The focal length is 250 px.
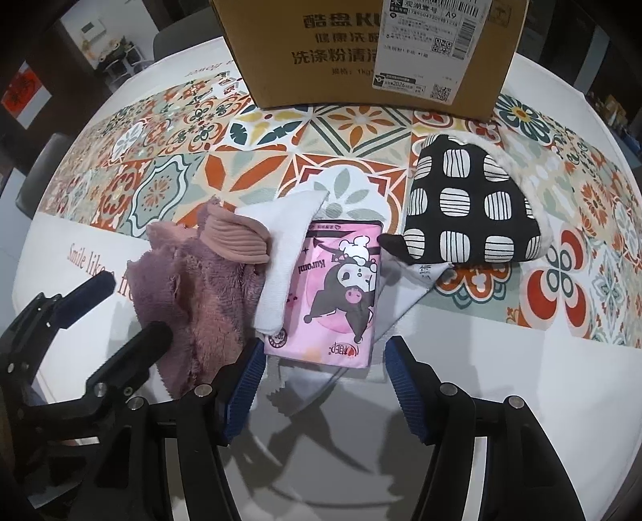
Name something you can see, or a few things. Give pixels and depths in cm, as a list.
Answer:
- glossy pink pack (341, 288): 10.8 cm

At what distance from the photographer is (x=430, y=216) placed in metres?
0.12

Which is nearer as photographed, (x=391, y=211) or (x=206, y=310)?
(x=206, y=310)

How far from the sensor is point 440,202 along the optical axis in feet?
0.39

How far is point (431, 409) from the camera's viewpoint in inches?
2.56

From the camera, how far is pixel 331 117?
18.5 cm

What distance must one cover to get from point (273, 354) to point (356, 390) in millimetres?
51

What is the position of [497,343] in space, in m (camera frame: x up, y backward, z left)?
(-0.041, -0.119, -0.104)

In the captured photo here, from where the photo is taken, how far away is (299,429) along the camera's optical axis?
0.399 feet

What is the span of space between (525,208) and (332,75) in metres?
0.17

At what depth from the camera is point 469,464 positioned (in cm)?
4.1

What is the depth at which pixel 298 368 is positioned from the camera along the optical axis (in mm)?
131

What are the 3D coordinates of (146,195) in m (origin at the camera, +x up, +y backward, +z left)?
(0.082, -0.194, 0.181)

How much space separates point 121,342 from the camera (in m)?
0.15

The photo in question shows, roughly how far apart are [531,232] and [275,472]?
0.20 metres

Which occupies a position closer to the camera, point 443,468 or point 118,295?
point 443,468

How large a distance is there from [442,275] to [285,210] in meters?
0.10

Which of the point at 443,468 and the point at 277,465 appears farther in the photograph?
the point at 277,465
